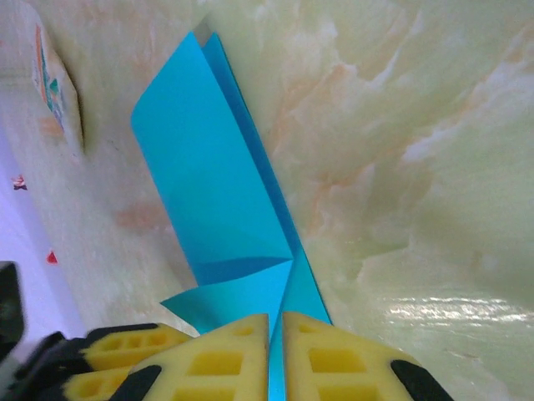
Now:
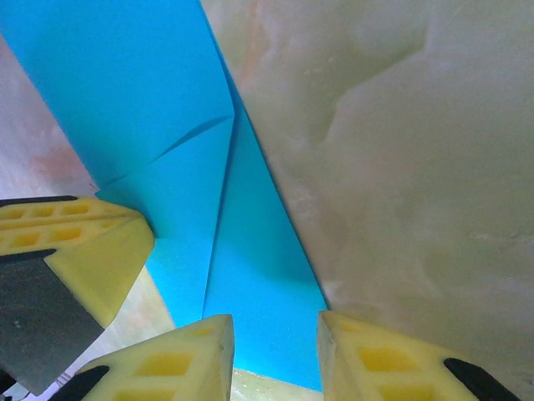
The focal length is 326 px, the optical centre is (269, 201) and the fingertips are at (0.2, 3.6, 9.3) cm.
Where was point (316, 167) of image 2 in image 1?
[351, 293]
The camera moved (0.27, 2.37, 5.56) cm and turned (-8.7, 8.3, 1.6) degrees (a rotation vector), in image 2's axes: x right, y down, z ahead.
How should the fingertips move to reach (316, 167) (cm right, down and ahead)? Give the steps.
In image 1: (351, 293)
Lens distortion: small
Corrected for the turn = (351, 293) rotated by (8.7, -8.3, -1.6) degrees = (302, 238)
Disparity in y = 238 - 167 = 71 px
Pixels from centre = 238 - 201 = 37 px
Depth = (focal length × move down - pixels from centre × move ahead) / disparity = (326 × 2.37 - 37 × 5.56) / 71 = (772.62 - 205.72) / 71 = 566.9 / 71 = 8.0 cm
Right of the camera = (x - centre x) × depth / focal length = (316 - 269) × 8.0 / 326 = 1.2 cm
Down from the camera = (y - centre y) × depth / focal length = (167 - 201) × 8.0 / 326 = -0.8 cm
Offset = (right, down, depth) - fingertips = (1.2, -0.8, 8.0) - (0.2, 3.6, 9.3) = (1.0, -4.4, -1.3) cm
Between the fingers? no
